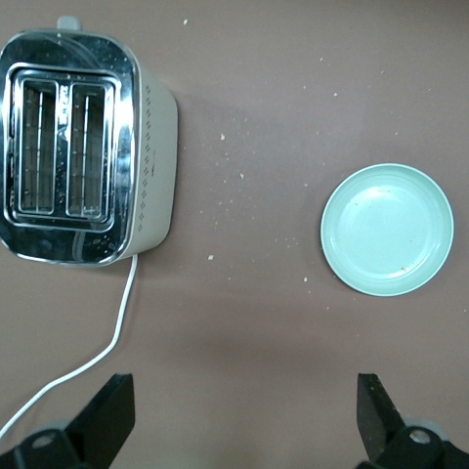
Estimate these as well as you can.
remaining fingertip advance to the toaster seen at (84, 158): 26 cm.
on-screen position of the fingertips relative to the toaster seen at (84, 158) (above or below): Below.
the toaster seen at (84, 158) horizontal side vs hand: Left.
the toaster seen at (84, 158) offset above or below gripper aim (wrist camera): Up by 13 cm.
